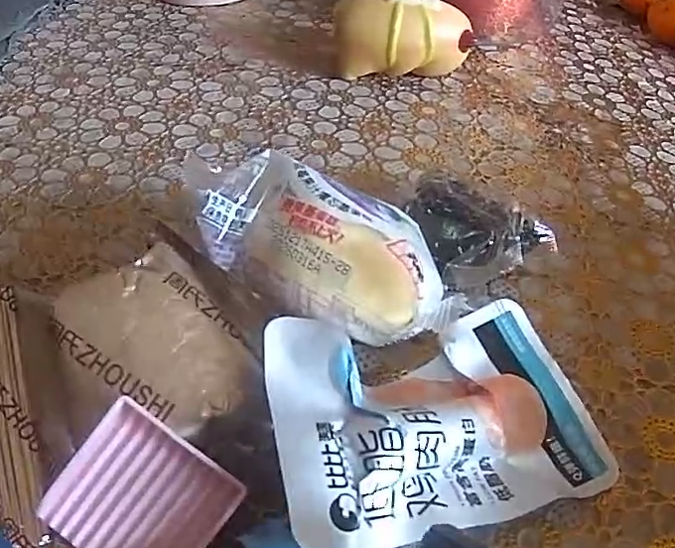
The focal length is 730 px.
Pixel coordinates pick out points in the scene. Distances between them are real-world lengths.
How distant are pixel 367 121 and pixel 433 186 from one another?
8.6cm

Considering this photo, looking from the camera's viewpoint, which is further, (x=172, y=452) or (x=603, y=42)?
(x=603, y=42)

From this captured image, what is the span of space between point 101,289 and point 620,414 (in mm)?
174

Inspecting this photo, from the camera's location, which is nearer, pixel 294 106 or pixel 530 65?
pixel 294 106

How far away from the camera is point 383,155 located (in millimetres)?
340

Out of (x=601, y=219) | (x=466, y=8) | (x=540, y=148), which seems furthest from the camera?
(x=466, y=8)

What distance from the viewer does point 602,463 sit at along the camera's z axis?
0.220 metres

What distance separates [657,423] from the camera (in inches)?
9.28

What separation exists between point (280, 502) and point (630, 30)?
17.42 inches

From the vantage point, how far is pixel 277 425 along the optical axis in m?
0.181

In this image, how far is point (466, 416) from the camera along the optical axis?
205 mm

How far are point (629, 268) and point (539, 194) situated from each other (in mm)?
55

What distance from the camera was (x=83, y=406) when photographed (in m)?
0.192

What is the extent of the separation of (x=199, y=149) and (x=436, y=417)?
19.2cm

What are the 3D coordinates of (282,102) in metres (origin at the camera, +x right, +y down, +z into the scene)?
(-0.026, -0.087, 0.370)

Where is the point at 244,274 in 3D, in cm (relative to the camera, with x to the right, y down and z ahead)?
(-2.8, 0.0, 22.5)

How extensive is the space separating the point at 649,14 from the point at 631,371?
336mm

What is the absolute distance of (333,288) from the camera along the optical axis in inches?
8.18

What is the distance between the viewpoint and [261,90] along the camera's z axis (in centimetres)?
37.8

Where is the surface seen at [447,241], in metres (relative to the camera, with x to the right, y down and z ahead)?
(0.039, -0.012, 0.258)

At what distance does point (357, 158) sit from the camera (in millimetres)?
336

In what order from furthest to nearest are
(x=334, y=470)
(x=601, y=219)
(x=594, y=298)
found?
(x=601, y=219), (x=594, y=298), (x=334, y=470)

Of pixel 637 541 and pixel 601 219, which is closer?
pixel 637 541
